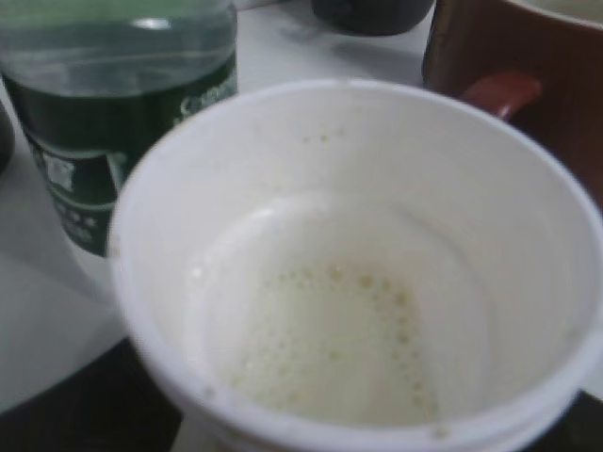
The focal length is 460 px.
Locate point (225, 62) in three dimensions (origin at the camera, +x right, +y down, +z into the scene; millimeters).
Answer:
(-19, -37, 117)

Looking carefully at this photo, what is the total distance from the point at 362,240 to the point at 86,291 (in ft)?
0.317

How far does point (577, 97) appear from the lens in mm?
137

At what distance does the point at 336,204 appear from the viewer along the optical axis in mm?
116

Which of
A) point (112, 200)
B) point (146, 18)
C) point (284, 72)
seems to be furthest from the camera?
point (284, 72)

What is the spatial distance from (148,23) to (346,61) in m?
0.223

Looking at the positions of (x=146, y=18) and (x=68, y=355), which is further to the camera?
(x=68, y=355)

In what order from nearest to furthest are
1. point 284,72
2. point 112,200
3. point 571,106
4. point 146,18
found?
point 146,18
point 112,200
point 571,106
point 284,72

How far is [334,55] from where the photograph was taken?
0.311m

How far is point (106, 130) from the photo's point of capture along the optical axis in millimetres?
106

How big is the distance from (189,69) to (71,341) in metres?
0.090

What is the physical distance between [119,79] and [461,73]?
11.7 centimetres

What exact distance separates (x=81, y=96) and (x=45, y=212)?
10.0 centimetres

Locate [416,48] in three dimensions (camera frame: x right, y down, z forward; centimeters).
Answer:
(8.1, -11.3, 32.6)

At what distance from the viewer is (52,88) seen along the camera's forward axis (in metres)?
0.102

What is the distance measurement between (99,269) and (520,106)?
136 millimetres

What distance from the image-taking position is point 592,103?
0.446 ft

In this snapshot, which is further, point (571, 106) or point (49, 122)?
point (571, 106)

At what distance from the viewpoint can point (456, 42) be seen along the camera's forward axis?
6.62 inches

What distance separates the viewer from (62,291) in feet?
0.507

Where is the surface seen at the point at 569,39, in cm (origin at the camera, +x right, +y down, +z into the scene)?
(7.5, -4.8, 13.0)

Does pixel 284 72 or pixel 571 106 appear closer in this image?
pixel 571 106

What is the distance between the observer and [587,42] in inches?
5.06
